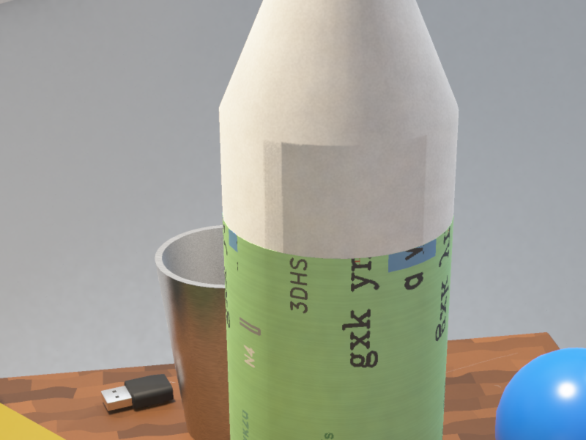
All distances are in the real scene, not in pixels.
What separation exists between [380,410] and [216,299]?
125mm

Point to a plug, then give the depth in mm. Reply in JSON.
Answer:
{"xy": [139, 393], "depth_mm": 543}

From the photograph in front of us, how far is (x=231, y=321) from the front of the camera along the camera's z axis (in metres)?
0.38

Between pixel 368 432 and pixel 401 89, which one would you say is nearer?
pixel 401 89

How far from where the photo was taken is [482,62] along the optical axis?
349.9 cm

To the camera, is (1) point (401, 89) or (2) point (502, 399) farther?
(2) point (502, 399)

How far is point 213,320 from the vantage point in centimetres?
48.0

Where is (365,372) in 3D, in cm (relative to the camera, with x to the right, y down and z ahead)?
(2.3, 4.8, 36.1)

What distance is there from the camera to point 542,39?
374.9 centimetres

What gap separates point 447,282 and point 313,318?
0.166 feet

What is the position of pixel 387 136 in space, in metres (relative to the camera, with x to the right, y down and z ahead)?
(0.027, -0.024, 0.333)

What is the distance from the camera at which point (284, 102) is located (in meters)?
0.34

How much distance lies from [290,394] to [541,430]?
124 millimetres

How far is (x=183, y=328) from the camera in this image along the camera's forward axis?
0.49 metres

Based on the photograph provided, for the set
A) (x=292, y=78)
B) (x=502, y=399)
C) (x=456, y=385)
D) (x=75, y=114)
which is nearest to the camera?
(x=292, y=78)

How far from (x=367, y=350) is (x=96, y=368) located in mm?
1528

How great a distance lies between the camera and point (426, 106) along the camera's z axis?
341 millimetres

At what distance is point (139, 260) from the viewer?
7.245ft
